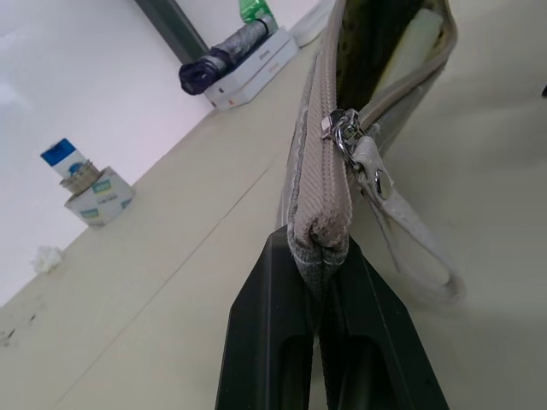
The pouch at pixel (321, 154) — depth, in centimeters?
8
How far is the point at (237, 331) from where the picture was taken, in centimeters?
6
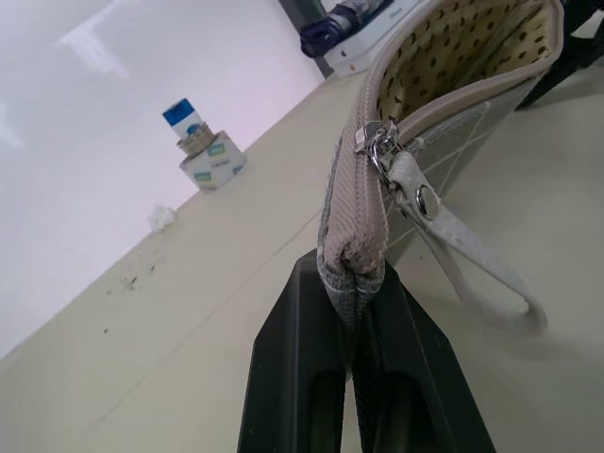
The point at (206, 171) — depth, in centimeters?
56
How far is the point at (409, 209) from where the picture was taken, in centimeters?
8
